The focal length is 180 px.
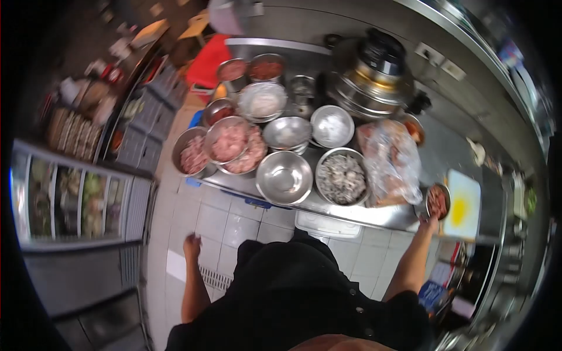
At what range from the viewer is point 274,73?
74.0cm

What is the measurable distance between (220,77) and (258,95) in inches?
11.04

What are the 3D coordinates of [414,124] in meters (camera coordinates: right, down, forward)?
(0.595, -0.252, 0.662)

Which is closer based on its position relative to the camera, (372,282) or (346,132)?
(346,132)

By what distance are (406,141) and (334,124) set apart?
28.9cm

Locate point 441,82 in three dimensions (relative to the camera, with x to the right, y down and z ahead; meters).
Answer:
(0.724, -0.450, 0.520)

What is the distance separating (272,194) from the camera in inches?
22.51

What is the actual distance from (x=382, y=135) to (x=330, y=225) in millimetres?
762

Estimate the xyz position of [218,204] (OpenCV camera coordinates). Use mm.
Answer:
(-651, 248, 1583)

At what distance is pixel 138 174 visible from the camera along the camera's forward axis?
136.4 cm

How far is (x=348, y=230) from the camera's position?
3.717 ft

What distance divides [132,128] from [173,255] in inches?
53.88

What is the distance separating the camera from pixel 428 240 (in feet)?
1.48

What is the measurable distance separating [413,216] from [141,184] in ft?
7.12

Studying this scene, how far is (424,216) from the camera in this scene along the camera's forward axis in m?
0.60

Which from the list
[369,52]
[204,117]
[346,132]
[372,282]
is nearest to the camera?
[369,52]

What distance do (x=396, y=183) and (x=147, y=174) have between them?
2082mm

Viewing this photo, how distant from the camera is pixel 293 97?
782mm

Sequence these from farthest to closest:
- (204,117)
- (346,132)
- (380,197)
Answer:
(204,117)
(346,132)
(380,197)

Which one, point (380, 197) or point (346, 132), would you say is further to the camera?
point (346, 132)

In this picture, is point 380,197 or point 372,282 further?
point 372,282

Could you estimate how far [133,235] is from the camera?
1281 mm

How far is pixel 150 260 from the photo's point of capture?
4.717 feet
